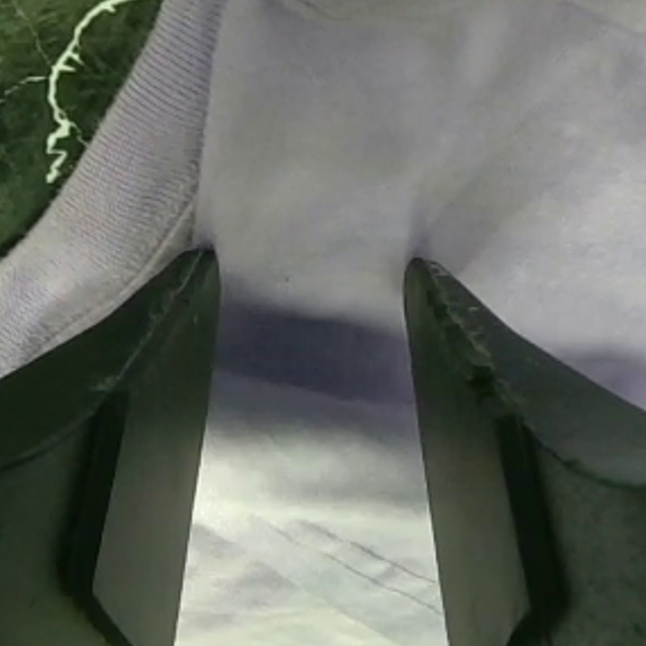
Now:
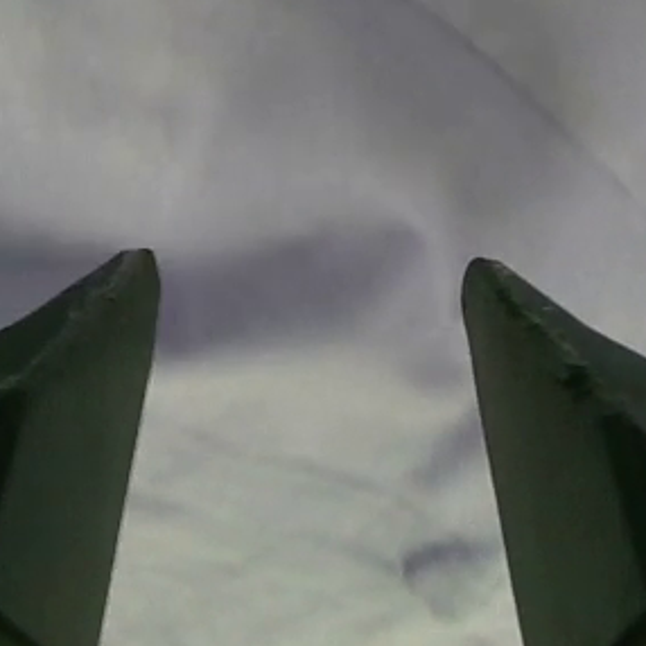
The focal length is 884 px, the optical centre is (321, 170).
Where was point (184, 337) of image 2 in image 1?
hidden
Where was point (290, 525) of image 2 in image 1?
hidden
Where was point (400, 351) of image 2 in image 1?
out of view
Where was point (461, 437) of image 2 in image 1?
out of view
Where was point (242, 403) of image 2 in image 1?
hidden
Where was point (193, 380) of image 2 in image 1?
hidden
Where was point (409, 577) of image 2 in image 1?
out of view
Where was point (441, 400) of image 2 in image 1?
out of view
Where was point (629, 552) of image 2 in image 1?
on the gripper
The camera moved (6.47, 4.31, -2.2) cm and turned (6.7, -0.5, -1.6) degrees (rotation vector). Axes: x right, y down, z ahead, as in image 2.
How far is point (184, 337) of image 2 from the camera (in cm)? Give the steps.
Same point in image 1: hidden, so can't triangulate
Depth by eye ≈ 19.7 cm
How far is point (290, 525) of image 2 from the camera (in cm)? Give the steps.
Same point in image 1: hidden, so can't triangulate
Depth by eye ≈ 23.2 cm
